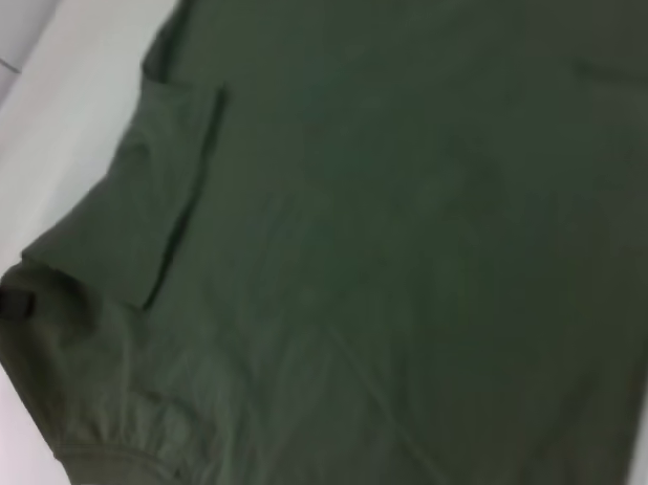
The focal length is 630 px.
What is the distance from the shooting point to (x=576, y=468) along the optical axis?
0.248 meters

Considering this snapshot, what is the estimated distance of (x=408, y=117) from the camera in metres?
0.376

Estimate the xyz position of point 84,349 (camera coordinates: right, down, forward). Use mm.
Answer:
(-180, 81, 484)

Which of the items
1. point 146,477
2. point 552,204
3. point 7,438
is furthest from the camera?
point 7,438

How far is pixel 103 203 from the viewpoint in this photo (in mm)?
533

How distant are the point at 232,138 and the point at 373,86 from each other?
125 mm

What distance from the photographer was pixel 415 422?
0.969 feet

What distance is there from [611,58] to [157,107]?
1.184ft

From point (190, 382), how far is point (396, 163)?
18.6cm

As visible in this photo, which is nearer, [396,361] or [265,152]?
[396,361]

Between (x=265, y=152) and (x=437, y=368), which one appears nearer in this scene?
(x=437, y=368)

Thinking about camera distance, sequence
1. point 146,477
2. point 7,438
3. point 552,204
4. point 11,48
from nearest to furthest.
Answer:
point 552,204 → point 146,477 → point 7,438 → point 11,48

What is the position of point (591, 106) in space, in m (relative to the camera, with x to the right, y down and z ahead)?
(0.128, -0.065, 0.306)

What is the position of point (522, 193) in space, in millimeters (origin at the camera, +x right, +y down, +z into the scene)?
(97, -24, 309)

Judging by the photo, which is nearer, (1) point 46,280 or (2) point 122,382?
(2) point 122,382

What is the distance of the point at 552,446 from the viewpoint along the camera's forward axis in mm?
256

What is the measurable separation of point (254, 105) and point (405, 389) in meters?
0.261

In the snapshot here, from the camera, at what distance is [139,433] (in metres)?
0.411

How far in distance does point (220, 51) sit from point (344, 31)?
0.449ft

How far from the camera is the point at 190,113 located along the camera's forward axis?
1.686 ft

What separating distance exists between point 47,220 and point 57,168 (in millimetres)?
63

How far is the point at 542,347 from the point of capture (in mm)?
273

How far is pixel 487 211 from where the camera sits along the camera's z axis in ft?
1.040
